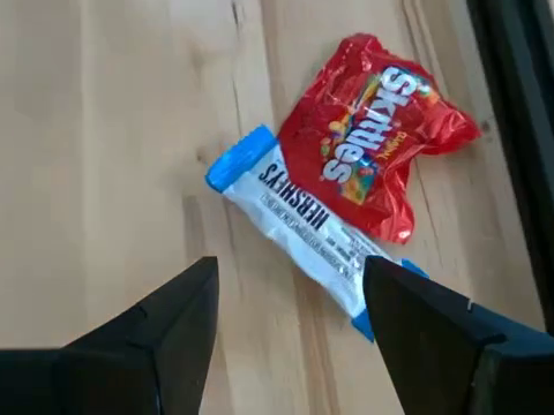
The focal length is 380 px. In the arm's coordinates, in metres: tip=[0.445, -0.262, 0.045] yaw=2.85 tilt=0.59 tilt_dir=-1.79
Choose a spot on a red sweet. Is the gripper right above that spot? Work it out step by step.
Red sweet: pixel (373, 117)
Going straight down, the gripper lands at: (292, 278)
Gap right in the picture ≈ 0.034 m
Gap up in the picture ≈ 0.064 m
Picture right, in the arm's axes = (cos(yaw), sin(yaw)) = (cos(2.85), sin(2.85)) = (-0.958, 0.287)
Picture up, in the arm's axes = (-sin(yaw), cos(yaw)) = (-0.287, -0.958)
Move = gap right * picture right + gap up * picture up = 0.034 * (-0.958, 0.287) + 0.064 * (-0.287, -0.958) = (-0.051, -0.052) m
Target = tip + move = (0.445, -0.262) + (-0.051, -0.052) = (0.394, -0.314) m
Distance to move = sqrt((-0.051)^2 + (-0.052)^2) = 0.073 m
Lined up (within 0.02 m)? 0.073 >= 0.02, so no
